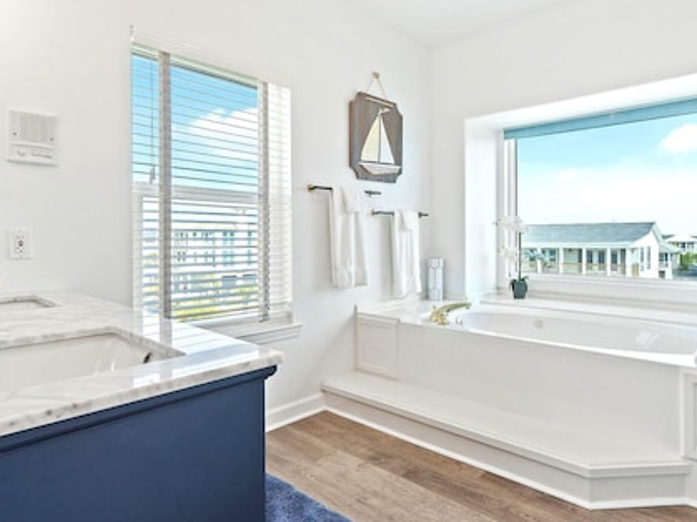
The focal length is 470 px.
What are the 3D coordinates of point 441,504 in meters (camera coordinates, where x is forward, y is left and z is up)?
(1.92, -0.38, -0.98)

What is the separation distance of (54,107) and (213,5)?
931 mm

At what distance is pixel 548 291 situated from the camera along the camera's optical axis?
3.43 meters

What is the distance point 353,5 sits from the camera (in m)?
3.03

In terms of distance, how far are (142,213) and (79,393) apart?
1602 millimetres

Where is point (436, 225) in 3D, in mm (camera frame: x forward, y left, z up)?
(3658, -703, 285)

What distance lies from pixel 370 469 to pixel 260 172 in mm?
1625

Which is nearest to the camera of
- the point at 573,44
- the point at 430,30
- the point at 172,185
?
the point at 172,185

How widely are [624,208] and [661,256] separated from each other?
39cm

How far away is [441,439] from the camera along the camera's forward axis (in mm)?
2360

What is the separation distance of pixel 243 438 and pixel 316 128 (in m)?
2.23

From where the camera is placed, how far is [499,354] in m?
2.44

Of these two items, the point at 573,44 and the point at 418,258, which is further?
the point at 418,258

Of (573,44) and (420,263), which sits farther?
(420,263)

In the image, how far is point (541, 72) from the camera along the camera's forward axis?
116 inches

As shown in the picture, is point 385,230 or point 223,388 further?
point 385,230

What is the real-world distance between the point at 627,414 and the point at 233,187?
2.18 m

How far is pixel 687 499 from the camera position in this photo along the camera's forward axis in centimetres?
182

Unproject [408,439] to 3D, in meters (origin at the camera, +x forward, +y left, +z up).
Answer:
(2.50, -0.32, -0.93)

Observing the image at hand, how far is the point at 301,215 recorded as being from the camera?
280cm

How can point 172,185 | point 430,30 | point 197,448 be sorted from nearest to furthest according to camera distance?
point 197,448 → point 172,185 → point 430,30

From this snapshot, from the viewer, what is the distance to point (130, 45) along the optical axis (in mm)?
2125

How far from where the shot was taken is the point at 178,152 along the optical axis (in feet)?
7.69
